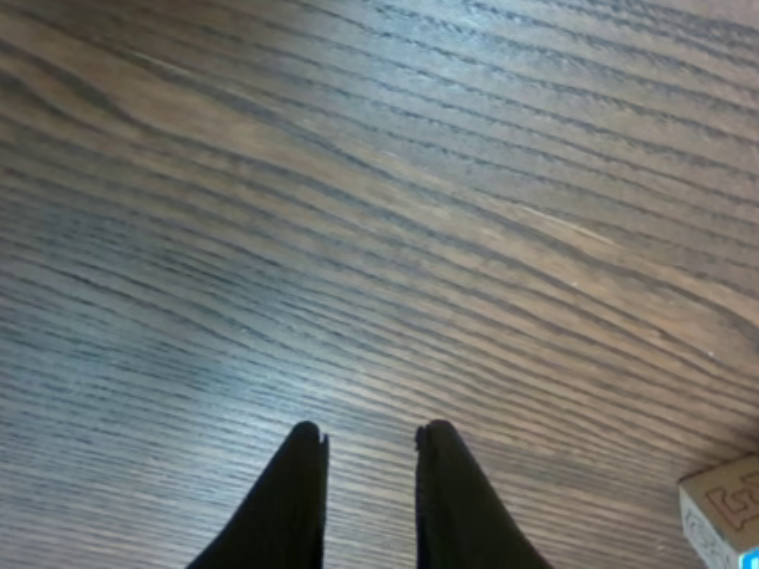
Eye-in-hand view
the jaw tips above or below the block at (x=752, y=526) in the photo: above
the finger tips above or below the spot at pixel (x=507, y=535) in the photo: above
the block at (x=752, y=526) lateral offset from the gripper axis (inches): 4.8 right
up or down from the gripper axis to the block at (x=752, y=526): down
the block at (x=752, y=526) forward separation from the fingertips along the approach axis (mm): 53
